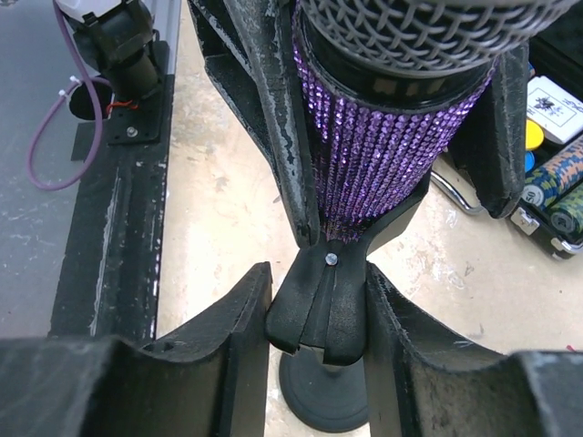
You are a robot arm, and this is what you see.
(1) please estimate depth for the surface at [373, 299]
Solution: 4.3 inches.
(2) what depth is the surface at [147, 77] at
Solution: 22.0 inches or so.
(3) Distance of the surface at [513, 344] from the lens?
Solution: Maybe 15.1 inches.
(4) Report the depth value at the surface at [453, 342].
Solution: Close to 3.0 inches.
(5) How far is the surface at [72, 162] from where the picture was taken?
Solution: 21.4 inches from the camera.
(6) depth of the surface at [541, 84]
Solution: Depth: 19.8 inches.
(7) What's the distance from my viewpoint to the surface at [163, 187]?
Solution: Its depth is about 20.3 inches.
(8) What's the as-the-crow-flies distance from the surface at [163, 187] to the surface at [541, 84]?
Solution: roughly 20.3 inches
